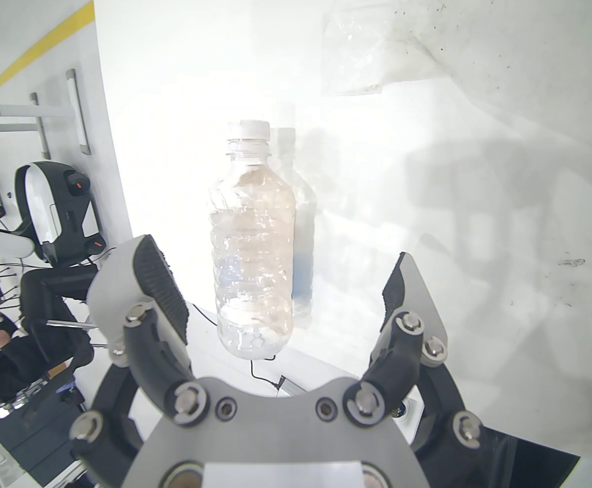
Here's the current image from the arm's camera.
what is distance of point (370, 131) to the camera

About 153 mm

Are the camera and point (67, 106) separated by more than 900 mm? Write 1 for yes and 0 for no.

1

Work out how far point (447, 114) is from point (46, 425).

About 4858 mm

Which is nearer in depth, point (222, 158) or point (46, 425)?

Point (222, 158)

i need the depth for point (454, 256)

About 156 mm

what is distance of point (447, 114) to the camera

About 133 mm

